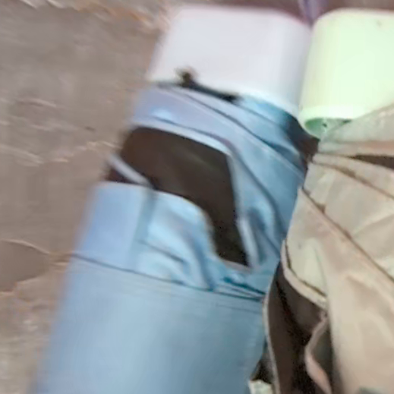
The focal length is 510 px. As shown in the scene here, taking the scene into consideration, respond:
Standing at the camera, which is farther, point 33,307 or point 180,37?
point 33,307

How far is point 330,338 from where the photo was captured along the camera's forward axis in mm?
93

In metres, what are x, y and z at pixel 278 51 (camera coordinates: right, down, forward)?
(0.022, -0.036, 0.144)

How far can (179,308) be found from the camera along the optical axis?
5.24 inches

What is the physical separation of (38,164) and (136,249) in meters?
0.080

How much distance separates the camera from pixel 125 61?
0.658ft

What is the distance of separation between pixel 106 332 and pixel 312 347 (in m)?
0.062

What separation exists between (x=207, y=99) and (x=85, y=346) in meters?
0.066

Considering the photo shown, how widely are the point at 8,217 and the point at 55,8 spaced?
0.069m

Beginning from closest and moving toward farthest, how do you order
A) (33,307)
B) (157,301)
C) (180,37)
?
(157,301) < (180,37) < (33,307)

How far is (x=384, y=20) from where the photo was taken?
110 millimetres

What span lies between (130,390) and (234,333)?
0.089 ft

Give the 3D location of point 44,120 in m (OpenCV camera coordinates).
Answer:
(-0.047, -0.023, 0.208)

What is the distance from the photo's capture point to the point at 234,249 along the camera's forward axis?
5.22 inches

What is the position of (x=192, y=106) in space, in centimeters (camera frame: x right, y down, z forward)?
(0.1, -2.2, 14.6)

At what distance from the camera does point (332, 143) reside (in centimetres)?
11.4

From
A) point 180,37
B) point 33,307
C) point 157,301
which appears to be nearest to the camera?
point 157,301

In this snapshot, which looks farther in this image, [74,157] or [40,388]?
[74,157]

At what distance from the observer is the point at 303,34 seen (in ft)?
0.472

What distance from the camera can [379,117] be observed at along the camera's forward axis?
107 millimetres

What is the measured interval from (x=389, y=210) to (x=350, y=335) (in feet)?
0.079

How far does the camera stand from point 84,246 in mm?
148
